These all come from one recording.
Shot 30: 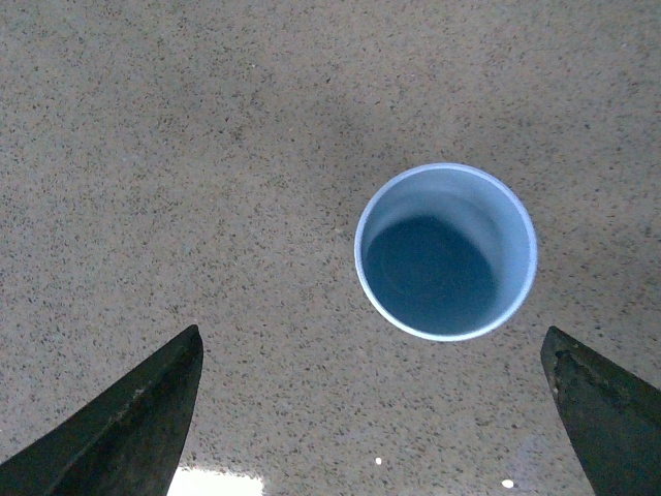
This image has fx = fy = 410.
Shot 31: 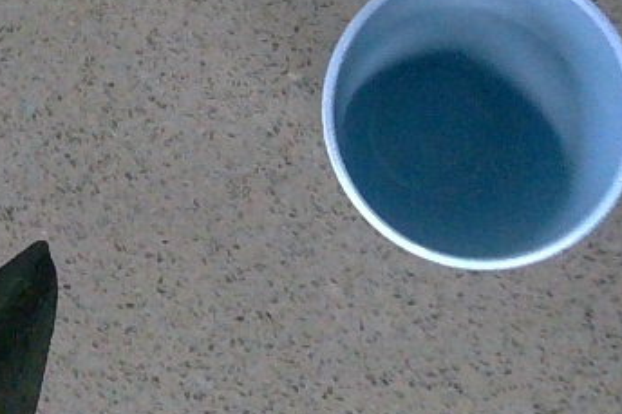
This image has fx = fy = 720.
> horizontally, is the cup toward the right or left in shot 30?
Right.
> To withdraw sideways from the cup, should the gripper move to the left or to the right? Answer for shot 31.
Left.
